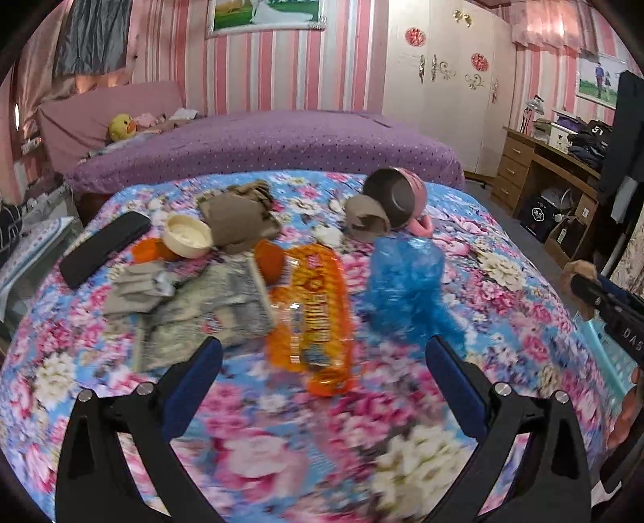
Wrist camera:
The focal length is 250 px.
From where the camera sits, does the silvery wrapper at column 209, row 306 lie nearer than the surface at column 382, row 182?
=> yep
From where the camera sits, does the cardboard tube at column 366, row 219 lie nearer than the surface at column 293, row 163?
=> yep
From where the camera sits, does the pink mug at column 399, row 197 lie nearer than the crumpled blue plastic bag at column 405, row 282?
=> nope
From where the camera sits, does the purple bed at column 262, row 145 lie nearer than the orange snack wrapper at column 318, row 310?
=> nope
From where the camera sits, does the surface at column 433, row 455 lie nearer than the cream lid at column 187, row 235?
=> yep
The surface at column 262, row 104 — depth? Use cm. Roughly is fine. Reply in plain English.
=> The surface at column 262, row 104 sits 233 cm from the camera.
